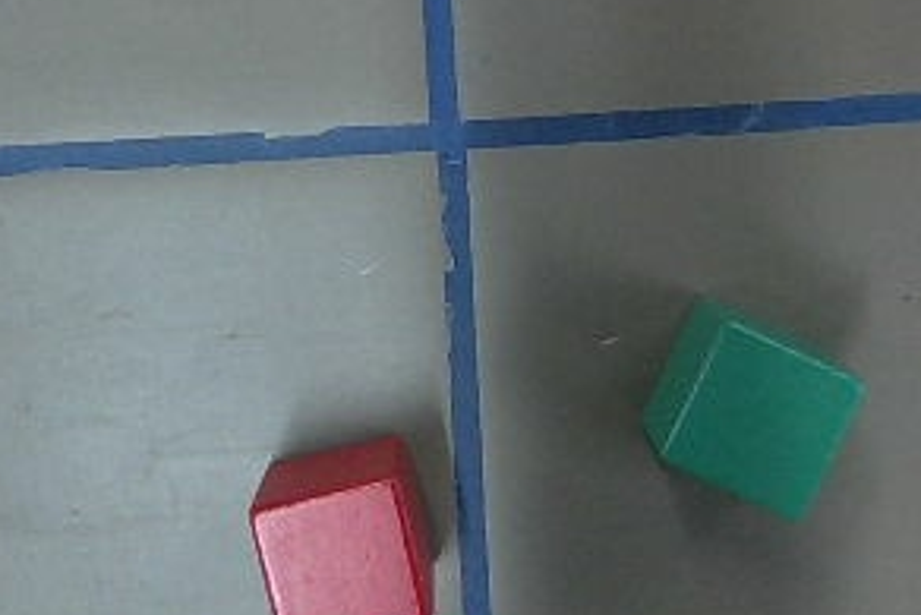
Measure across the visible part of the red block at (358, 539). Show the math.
Physical size ≈ 5.2 cm
Edge pixels: (263, 563), (425, 524)
Size in the image = √((425 − 263)² + (563 − 524)²) = 167 px
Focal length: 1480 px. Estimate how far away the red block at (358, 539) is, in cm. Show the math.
Distance = focal length × physical size / size in the image = 1480 × 5.2 / 167 = 46.1 cm
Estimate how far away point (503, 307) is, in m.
0.506
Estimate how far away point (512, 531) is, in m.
0.516
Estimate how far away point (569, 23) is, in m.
0.493
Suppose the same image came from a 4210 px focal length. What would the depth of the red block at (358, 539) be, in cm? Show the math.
Distance = focal length × physical size / size in the image = 4210 × 5.2 / 167 = 131.1 cm
